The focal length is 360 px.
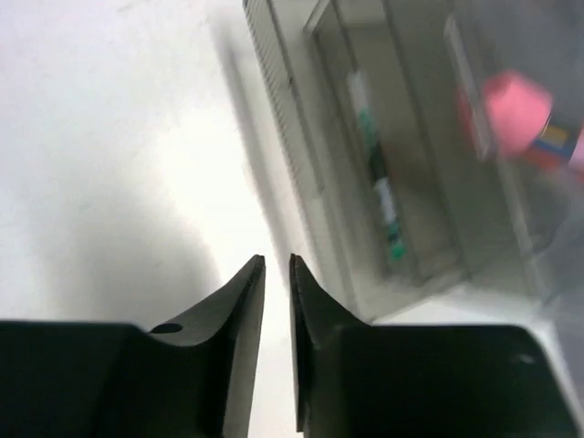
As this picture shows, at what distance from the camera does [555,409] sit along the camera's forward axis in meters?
0.030

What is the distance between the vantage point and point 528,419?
29 millimetres

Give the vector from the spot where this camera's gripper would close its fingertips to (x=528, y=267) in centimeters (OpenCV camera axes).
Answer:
(12.9, 0.6, 3.4)

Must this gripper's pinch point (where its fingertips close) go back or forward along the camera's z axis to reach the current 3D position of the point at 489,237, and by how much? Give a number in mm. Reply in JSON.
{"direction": "forward", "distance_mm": 52}

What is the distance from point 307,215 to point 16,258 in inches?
8.91

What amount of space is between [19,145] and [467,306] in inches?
16.47

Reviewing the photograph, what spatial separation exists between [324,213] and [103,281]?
0.621ft

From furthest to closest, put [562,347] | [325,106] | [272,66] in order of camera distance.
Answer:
[562,347]
[325,106]
[272,66]

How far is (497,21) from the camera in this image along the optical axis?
30.4cm

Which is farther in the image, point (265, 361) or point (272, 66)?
point (265, 361)

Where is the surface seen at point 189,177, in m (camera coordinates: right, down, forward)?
(-0.085, -0.039, 0.294)

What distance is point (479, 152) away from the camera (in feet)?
0.622

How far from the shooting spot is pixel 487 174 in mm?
190

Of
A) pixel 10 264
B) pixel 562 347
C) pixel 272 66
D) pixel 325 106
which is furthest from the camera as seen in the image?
pixel 562 347

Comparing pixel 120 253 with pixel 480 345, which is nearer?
pixel 480 345

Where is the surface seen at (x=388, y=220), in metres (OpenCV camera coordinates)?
(0.073, -0.003, 0.271)

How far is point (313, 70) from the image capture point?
32.7cm

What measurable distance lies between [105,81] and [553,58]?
379 millimetres

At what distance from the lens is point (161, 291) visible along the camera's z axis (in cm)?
28.4

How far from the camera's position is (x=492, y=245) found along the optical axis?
0.202 meters

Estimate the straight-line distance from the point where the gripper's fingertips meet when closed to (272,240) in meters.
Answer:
0.161

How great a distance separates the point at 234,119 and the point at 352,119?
0.102 metres

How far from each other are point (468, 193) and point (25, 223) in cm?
30.5

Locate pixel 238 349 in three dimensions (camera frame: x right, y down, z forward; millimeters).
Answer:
(-12, 27, 77)

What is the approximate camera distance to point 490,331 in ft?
0.112

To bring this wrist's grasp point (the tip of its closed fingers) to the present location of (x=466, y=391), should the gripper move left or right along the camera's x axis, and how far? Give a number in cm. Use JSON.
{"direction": "right", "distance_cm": 2.1}

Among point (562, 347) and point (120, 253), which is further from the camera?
point (562, 347)
